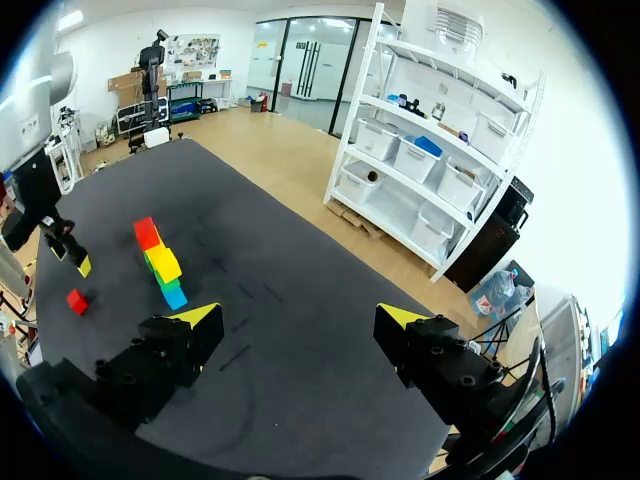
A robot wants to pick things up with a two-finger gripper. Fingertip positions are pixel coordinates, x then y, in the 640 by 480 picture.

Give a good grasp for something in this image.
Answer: [[134, 261], [173, 236]]

